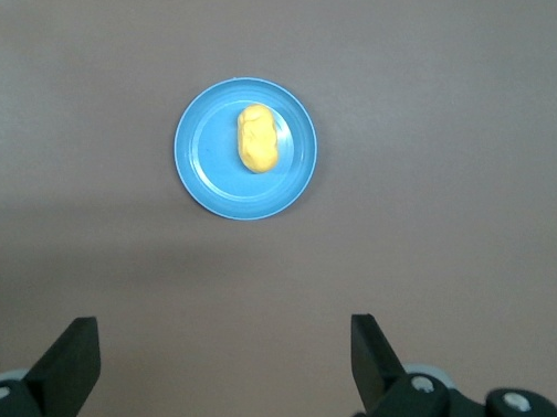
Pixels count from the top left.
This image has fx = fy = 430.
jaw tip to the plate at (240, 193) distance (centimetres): 44.5
